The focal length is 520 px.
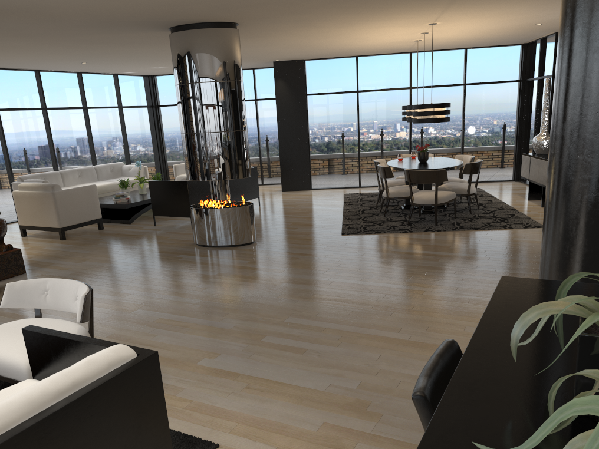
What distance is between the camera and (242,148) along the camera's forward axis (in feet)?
22.2

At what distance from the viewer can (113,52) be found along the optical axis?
8.51m

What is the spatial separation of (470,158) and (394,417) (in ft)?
22.8

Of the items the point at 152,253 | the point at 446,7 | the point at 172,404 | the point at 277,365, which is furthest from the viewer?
the point at 152,253

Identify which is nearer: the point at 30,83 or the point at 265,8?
the point at 265,8

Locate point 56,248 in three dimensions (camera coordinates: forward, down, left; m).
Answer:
(7.49, 0.35, 3.49)

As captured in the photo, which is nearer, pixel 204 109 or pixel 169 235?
pixel 204 109

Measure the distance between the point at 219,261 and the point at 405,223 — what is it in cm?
293

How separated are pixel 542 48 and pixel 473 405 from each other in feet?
34.6

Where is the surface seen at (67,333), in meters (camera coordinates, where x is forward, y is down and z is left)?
(2.33, 0.49, 1.05)

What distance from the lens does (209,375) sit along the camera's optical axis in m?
3.42

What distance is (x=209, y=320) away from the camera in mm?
4398

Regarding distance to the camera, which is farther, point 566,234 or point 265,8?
point 265,8

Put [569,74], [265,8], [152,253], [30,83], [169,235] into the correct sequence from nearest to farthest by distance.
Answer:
[569,74], [265,8], [152,253], [169,235], [30,83]

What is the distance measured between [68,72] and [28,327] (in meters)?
9.84

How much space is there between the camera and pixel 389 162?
9.04m

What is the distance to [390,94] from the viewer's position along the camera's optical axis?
11299mm

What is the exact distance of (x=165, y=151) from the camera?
13313 millimetres

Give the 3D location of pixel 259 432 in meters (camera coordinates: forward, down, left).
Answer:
(2.73, 1.13, 0.22)

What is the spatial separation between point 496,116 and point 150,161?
8041mm

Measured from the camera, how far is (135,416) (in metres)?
1.98

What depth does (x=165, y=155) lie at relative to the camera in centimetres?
1333

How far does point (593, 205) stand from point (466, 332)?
168 centimetres
